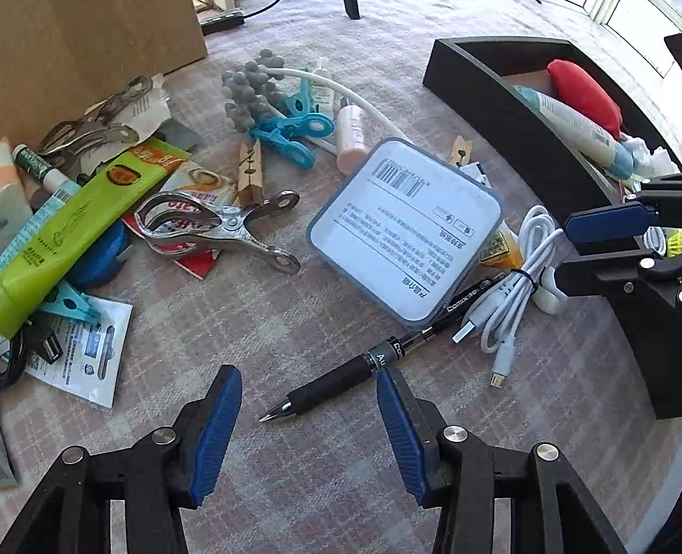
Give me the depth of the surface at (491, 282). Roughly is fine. Approx. 15 cm.
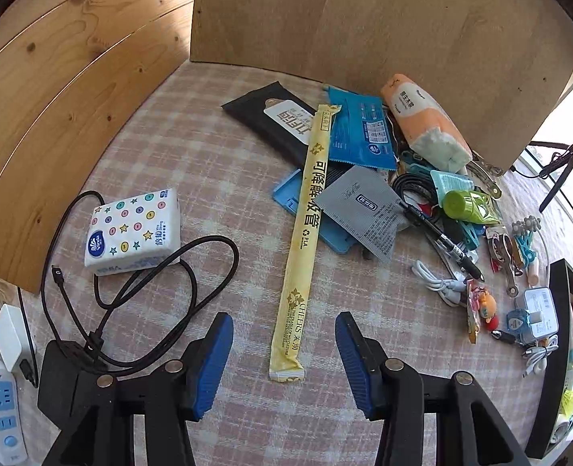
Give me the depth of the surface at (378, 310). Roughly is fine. Approx. 18 cm.
